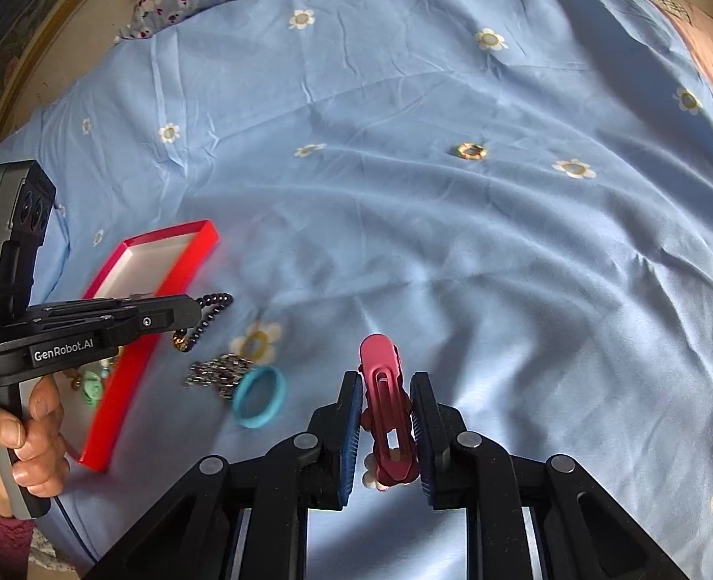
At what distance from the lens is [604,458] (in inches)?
3.51

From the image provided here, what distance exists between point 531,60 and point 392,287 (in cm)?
43.3

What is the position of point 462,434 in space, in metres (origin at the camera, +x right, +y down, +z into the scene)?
(0.029, 0.040, 0.077)

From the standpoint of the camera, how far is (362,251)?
9.24 inches

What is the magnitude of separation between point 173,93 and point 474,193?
60.9cm

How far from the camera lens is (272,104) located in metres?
0.46

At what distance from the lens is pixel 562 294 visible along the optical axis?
0.498 ft

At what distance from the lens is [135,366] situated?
218mm

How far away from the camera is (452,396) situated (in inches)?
5.41

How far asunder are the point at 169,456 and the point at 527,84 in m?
0.57

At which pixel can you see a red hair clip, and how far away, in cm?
(388, 409), 10.7 cm

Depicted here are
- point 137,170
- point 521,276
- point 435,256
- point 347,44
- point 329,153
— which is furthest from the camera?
point 137,170

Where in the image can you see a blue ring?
[260, 396]

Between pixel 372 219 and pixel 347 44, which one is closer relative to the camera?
pixel 372 219

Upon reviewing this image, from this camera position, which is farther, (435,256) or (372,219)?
(372,219)

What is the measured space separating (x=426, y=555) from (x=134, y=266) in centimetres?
47.2

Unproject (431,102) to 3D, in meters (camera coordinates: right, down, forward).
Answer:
(0.100, -0.265, 0.373)

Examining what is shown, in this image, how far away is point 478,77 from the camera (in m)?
0.36

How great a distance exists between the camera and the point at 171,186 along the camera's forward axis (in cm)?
51.0

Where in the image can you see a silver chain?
(219, 371)
